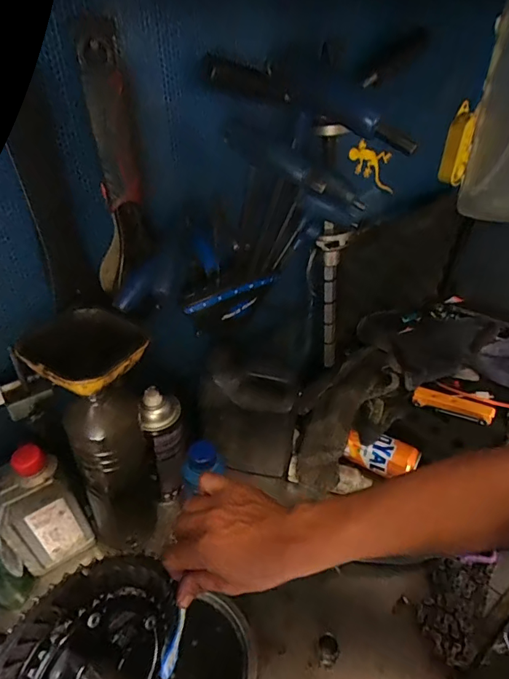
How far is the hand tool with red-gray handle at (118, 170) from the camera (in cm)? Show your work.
Endpoints: (88, 15), (118, 289)
Real size ≈ 24.8 cm
Apparent size = √((118 − 88)² + (289 − 15)²) = 276 px
Focal length ≈ 440 px
Distance from the camera = focal length × real size ÷ apparent size = 440 × 24.8 ÷ 276 = 39.5 cm
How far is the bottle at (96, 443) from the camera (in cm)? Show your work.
Endpoints: (44, 323), (145, 544)
Real size ≈ 27.3 cm
Apparent size = √((145 − 44)² + (544 − 323)²) = 243 px
Distance from the camera = focal length × real size ÷ apparent size = 440 × 27.3 ÷ 243 = 49.4 cm
